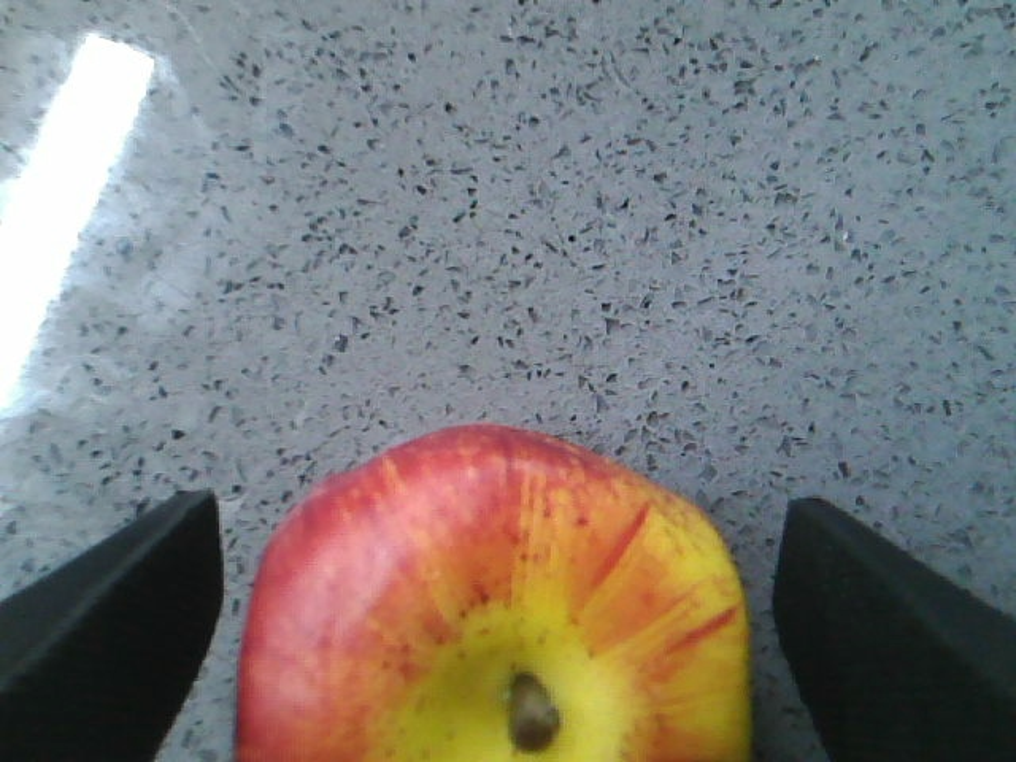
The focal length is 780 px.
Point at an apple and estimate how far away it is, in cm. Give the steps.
Position in the image: (488, 594)
Opposite edges: (253, 592), (742, 592)
Span in pixels = 742 - 253 = 489 px
Real span ~ 6.9 cm
Distance = focal length * real span / span in pixels = 780 * 6.9 / 489 = 11.0 cm
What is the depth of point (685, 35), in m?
0.183
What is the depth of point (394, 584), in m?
0.104
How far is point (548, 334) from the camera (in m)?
0.172
